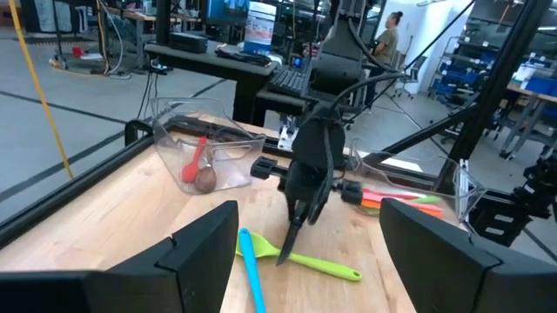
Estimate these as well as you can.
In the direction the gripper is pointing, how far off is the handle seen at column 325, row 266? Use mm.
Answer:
about 232 millimetres
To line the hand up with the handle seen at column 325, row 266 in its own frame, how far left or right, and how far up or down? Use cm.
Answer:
right 5.4 centimetres, down 22.8 centimetres
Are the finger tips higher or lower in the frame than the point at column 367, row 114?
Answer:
lower
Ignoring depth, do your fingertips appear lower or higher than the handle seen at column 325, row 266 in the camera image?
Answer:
higher
